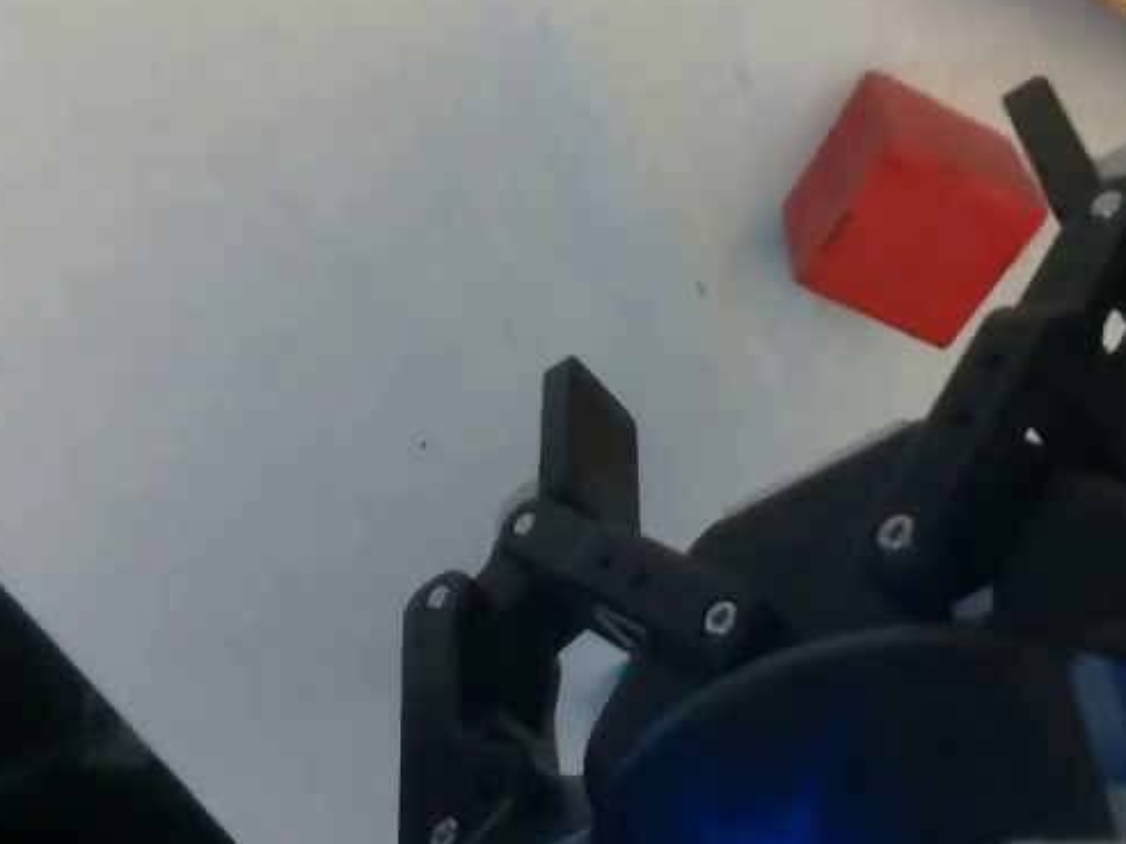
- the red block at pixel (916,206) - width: 7cm
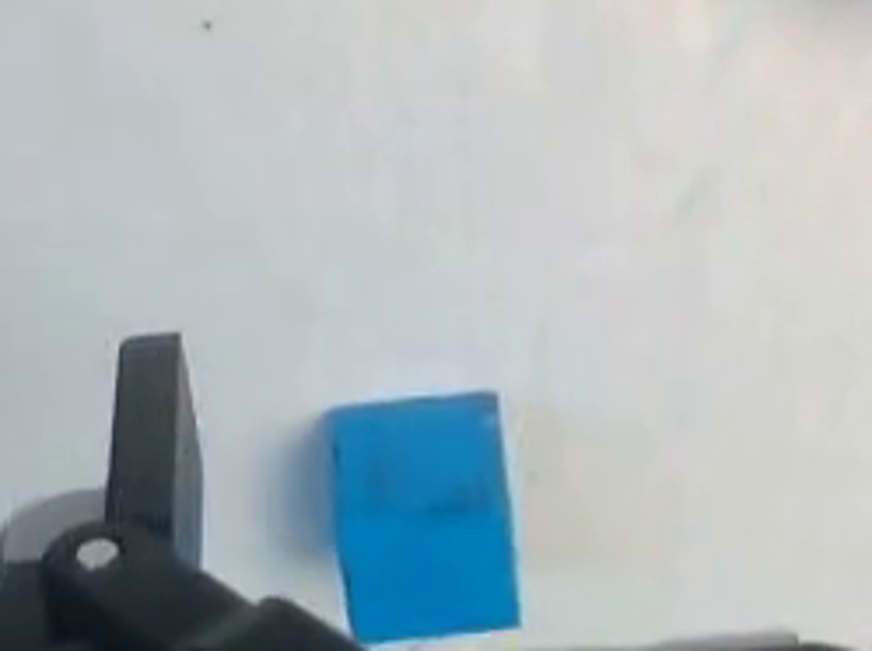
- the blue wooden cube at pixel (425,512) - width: 5cm
